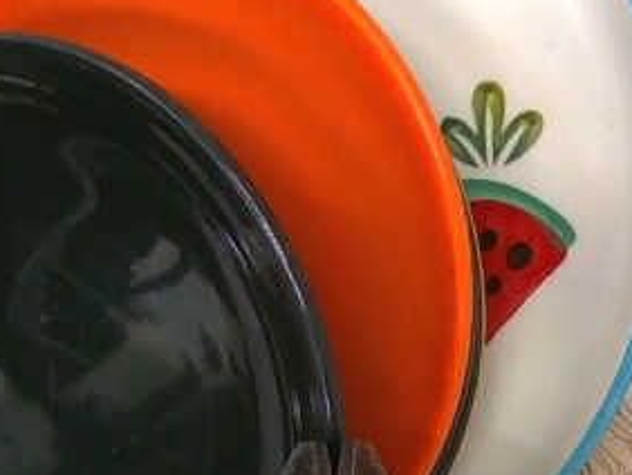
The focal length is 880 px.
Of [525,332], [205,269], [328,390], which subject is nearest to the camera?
[328,390]

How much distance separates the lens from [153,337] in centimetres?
17.0

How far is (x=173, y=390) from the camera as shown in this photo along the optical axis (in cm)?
16.9

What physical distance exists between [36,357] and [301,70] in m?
0.082

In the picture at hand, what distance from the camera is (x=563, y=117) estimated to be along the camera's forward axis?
180 millimetres

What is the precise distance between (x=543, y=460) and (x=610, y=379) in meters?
0.023

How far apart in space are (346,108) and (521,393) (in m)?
0.071

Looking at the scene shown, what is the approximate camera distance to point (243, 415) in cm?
16.0

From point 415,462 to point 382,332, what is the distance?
0.025m

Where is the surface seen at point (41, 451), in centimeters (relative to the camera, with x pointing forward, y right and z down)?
(18.9, -6.0, 4.7)

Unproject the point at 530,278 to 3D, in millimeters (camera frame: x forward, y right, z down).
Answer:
(184, 45, 9)

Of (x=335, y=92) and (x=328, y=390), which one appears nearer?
(x=328, y=390)

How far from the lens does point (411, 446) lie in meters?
0.158

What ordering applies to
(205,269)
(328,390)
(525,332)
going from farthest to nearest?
1. (525,332)
2. (205,269)
3. (328,390)

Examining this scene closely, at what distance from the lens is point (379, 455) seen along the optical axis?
161 millimetres

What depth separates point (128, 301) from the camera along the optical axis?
0.172 meters

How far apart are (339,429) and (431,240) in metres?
0.038

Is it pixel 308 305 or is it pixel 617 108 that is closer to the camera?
pixel 308 305

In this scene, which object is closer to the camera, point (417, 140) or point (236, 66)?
point (417, 140)

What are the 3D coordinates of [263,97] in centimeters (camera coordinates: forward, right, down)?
(17.5, -1.0, -2.6)

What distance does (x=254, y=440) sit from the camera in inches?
6.25

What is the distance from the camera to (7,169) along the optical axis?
17.7 centimetres
